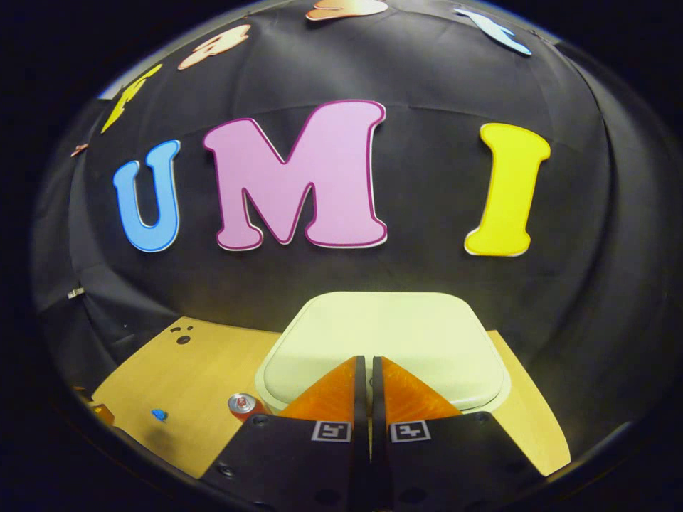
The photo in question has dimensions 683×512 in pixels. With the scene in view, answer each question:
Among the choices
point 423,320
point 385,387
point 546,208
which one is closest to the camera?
point 385,387

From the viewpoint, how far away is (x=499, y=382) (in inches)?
4.51

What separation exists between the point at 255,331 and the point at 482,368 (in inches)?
26.29

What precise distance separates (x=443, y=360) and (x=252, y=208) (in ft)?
1.35

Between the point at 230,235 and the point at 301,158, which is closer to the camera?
the point at 301,158

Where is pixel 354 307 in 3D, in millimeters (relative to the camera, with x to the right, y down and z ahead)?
(15, 69, 265)

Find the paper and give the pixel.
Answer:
[158,414]

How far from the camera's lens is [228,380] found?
0.44 m

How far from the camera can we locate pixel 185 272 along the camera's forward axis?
1.723 feet

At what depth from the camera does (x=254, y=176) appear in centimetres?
37.6

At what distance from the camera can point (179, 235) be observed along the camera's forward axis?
1.504 feet

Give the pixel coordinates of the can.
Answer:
(242, 405)

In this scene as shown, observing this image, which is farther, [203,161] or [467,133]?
[203,161]

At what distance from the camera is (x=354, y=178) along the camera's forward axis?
36.3 cm

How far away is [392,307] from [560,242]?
0.46m

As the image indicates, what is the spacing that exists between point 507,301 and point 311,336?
49.5 centimetres

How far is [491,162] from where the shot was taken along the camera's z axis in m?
0.31

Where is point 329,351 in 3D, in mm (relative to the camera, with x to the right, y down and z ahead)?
(-13, 94, 183)

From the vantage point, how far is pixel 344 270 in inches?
17.85
